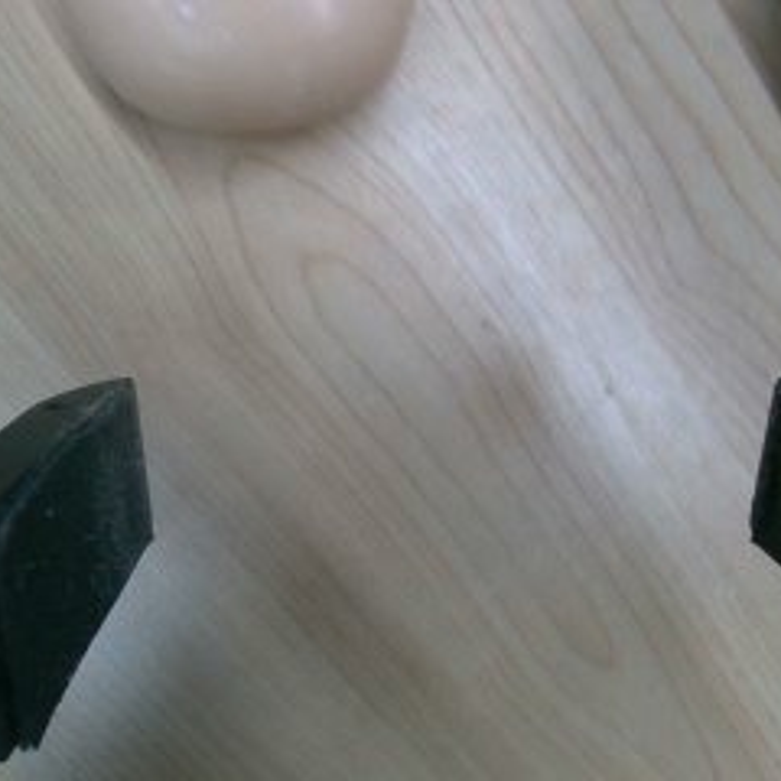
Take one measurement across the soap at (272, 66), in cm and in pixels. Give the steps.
True size ~ 4.8 cm
Opposite edges: (95, 66), (392, 66)
Size in pixels = 392 - 95 = 297 px
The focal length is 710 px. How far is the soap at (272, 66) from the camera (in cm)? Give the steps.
Depth = focal length * true size / size in pixels = 710 * 4.8 / 297 = 11.5 cm
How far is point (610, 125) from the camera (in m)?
0.133
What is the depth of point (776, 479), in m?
0.090
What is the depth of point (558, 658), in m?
0.147
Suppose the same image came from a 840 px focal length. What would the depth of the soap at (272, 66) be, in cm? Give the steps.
Depth = focal length * true size / size in pixels = 840 * 4.8 / 297 = 13.6 cm
